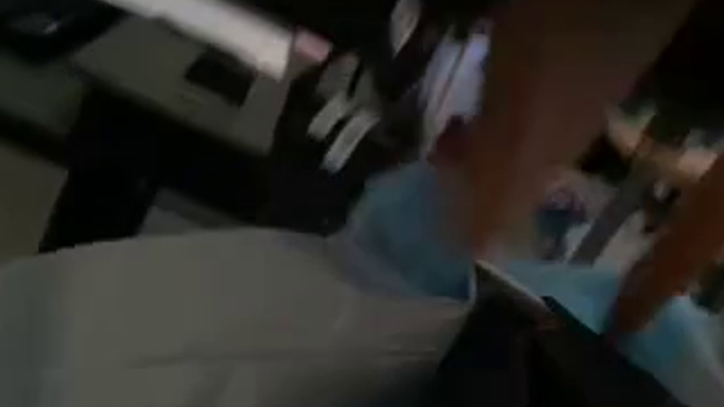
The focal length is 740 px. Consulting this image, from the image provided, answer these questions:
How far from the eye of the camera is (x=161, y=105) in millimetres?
839

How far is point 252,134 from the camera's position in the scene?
0.864 m

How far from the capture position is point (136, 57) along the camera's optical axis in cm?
92.0

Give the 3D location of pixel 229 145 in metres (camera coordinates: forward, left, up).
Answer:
(0.837, 0.144, 0.064)

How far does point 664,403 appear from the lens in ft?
0.222

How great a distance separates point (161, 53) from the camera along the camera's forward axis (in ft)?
3.124

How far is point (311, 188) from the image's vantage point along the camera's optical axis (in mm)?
485

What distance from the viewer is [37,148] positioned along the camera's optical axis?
84.3cm

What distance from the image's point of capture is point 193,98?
88.5cm

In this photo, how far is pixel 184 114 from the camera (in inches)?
33.16
